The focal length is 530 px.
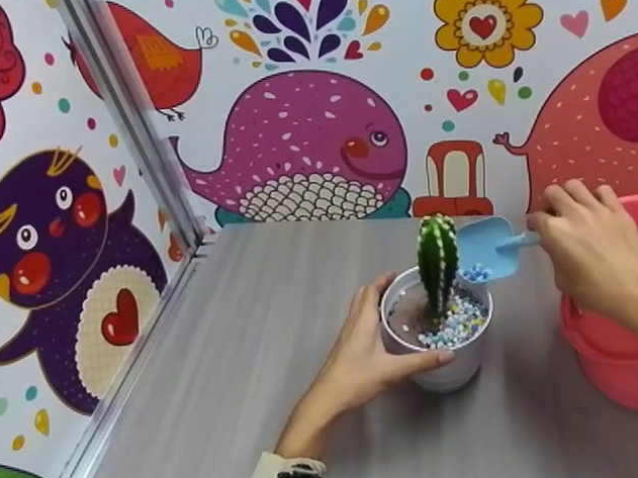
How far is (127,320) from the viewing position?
2.913 ft

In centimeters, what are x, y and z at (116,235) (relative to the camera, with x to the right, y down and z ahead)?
(-29.3, -1.0, 86.2)

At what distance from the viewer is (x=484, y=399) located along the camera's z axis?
2.082 feet

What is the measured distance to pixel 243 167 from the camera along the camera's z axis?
90.3cm

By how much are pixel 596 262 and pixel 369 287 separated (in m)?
0.257

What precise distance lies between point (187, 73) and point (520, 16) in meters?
0.482

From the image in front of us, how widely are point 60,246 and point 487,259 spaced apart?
538 mm

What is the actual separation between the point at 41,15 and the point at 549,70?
65.9 cm

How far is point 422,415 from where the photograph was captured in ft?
2.107

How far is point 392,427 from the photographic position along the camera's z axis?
2.096 feet

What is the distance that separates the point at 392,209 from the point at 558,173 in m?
0.283

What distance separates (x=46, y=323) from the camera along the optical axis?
740mm

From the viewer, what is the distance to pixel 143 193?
36.01 inches

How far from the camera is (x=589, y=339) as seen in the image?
0.546m

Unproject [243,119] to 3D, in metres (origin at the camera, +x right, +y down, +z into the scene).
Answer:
(-0.114, -0.185, 0.839)

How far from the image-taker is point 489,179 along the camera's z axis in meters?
0.813

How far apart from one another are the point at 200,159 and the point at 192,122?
7.1 cm

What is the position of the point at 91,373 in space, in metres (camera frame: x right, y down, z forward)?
(-0.302, 0.178, 0.817)
